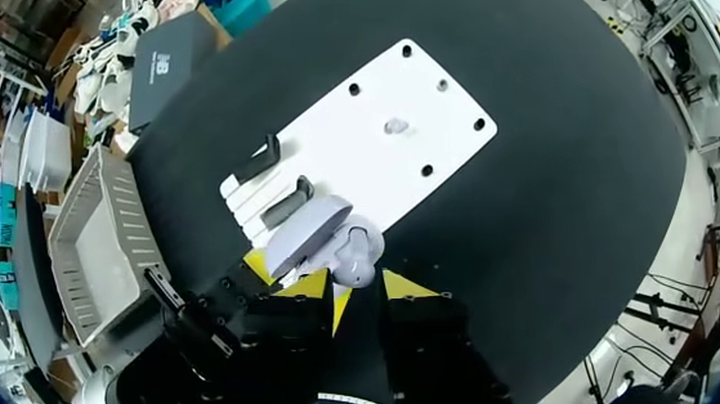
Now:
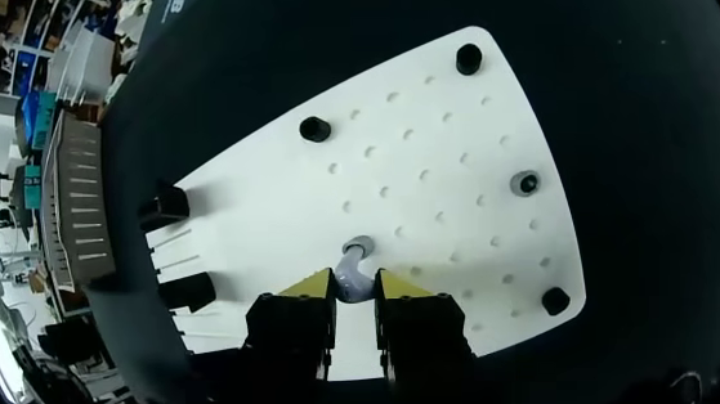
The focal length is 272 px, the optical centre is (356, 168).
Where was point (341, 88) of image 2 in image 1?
[358, 73]
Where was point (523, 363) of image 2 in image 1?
[489, 167]
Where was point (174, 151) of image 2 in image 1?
[248, 136]
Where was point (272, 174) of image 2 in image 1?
[335, 116]
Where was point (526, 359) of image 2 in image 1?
[489, 164]
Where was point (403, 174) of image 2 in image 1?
[396, 97]
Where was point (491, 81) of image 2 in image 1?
[417, 57]
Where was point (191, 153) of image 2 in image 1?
[266, 131]
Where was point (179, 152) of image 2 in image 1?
[254, 134]
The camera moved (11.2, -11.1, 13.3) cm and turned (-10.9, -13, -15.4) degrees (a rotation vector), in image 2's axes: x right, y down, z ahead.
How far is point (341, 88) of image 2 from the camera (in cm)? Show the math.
Same point in image 1: (358, 73)
Lens distortion: small
Corrected for the turn = (358, 73) rotated by (10.9, 13, 15.4) degrees = (460, 19)
Disparity in x = 460 - 341 = 119 px
Pixels from centre = 460 - 356 = 104 px
Depth = (focal length * move right - pixels from centre * move ahead) / disparity = (272 * 11.2 - 104 * 13.3) / 119 = (3046.4 - 1383.2) / 119 = 1663.2 / 119 = 14.0 cm
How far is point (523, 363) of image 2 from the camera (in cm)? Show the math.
Same point in image 1: (489, 167)
Lens distortion: too large to triangulate
Estimated depth ≈ 10.0 cm
